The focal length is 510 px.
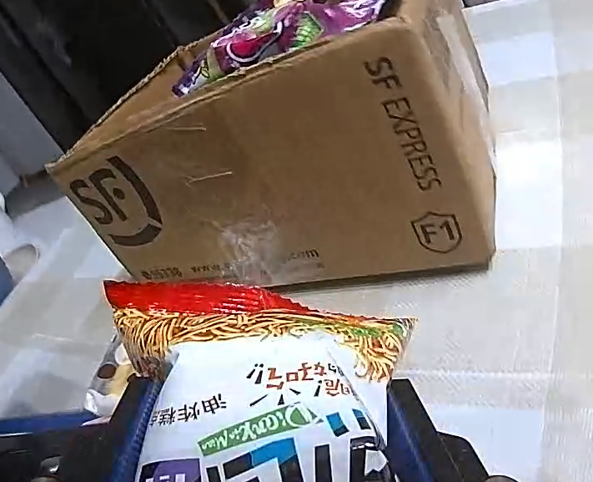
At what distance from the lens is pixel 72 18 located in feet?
7.31

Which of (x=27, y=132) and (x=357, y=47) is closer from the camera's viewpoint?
(x=357, y=47)

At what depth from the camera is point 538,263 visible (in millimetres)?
206

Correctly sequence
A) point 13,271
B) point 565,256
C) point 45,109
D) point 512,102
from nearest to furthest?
point 565,256 → point 512,102 → point 13,271 → point 45,109

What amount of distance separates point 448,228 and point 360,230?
0.04 metres

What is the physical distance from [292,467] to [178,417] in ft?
0.09

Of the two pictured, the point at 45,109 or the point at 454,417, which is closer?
the point at 454,417

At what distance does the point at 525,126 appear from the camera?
10.75 inches

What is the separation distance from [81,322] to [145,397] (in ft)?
0.94

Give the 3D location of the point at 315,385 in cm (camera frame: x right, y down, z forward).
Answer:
(0.4, 2.9, 10.2)

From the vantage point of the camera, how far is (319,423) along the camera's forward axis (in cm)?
9.3

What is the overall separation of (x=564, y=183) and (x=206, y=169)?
0.17 metres

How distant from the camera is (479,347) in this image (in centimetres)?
19.3

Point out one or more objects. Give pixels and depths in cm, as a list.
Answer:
- box (297, 164): 20.2 cm
- purple bags (280, 30): 20.5 cm

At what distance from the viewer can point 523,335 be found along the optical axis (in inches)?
7.32

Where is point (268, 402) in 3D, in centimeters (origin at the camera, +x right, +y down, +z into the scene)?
(-0.5, 3.2, 9.9)

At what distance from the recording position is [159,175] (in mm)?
225

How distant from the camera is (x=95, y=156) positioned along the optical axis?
22.8 cm
